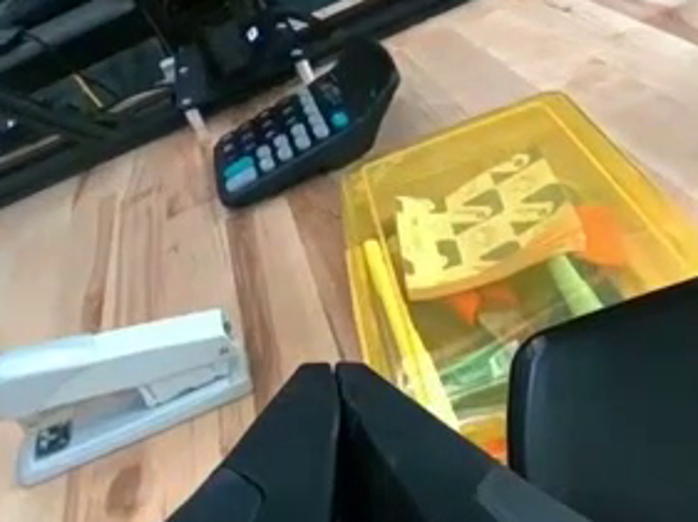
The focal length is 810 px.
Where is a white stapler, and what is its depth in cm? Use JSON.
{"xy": [95, 391], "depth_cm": 36.6}
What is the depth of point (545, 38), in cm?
57.8
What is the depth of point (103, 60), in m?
1.068
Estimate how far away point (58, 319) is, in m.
0.512
